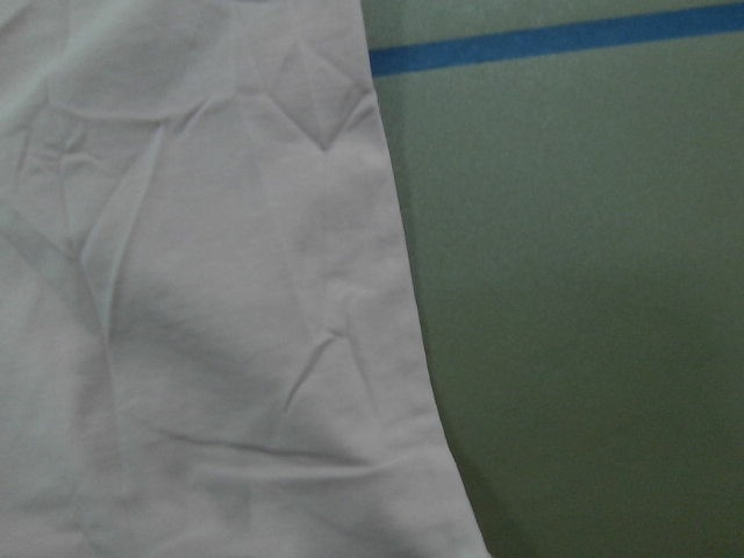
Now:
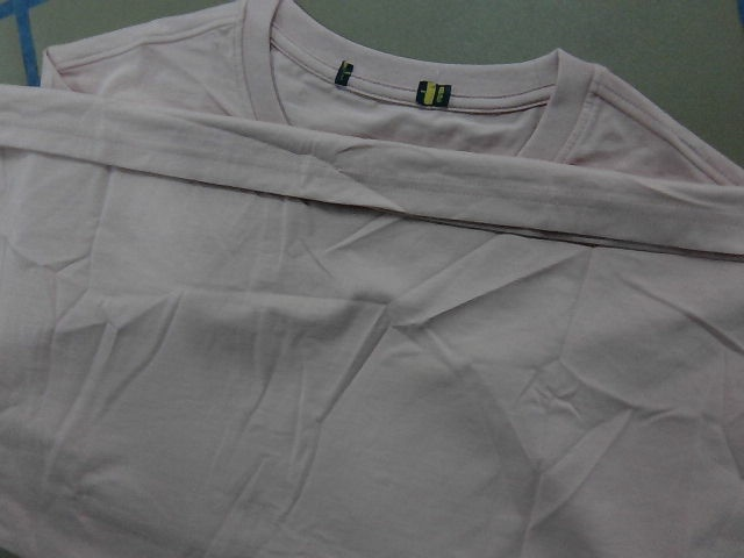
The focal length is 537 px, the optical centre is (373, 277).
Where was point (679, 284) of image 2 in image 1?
out of view
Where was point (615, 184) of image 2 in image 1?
out of view
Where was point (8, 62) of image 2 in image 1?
out of view
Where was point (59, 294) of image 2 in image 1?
out of view
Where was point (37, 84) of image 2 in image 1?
out of view
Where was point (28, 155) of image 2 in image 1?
out of view
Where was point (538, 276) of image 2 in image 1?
out of view
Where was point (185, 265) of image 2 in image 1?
out of view
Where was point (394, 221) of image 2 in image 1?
out of view
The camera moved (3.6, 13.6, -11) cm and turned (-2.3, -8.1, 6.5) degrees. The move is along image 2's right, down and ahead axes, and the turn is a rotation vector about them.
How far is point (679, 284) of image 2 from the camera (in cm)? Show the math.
In image 1: out of view, so can't triangulate
Depth by eye ~ 25.3 cm
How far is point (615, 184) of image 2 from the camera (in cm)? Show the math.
In image 1: out of view, so can't triangulate
Depth by eye ~ 25.9 cm
